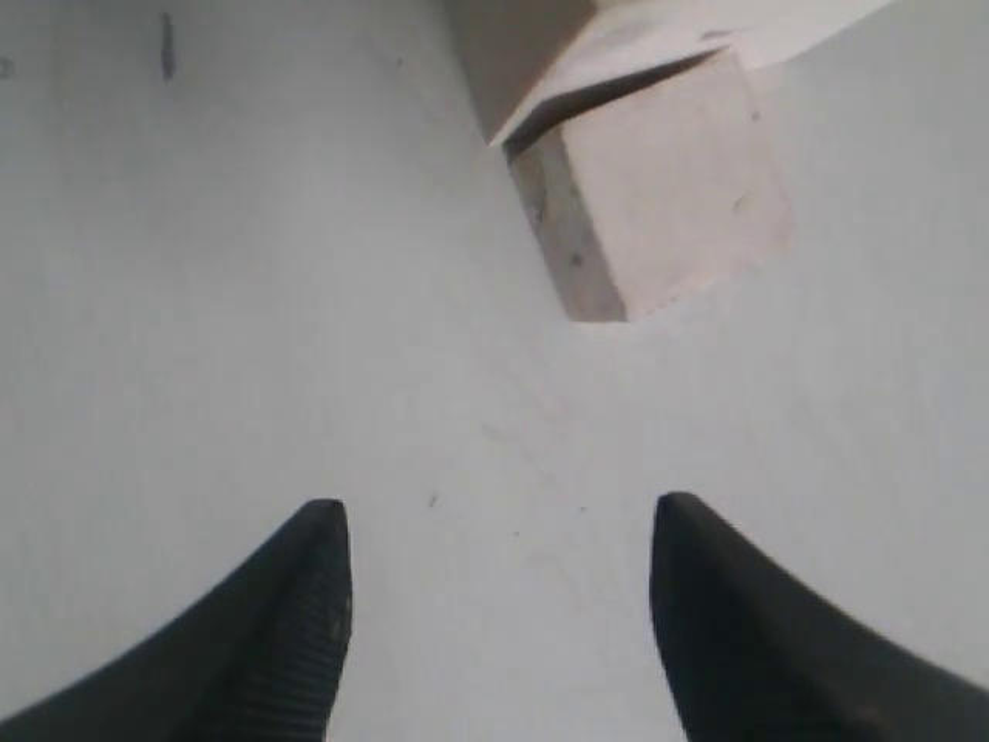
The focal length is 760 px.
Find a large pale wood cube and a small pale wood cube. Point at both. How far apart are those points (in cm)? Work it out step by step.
Large pale wood cube: at (530, 53), depth ~ 13.1 cm
Small pale wood cube: at (654, 194), depth ~ 14.4 cm
Gap across the image ~ 3.2 cm
Depth gap = 14.4 - 13.1 = 1.3 cm
Total distance = sqrt(gap across the image**2 + depth gap**2) = sqrt(3.2**2 + 1.3**2) = 3.5 cm
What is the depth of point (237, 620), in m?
0.083
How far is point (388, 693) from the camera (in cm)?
17.9
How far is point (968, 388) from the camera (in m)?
0.203
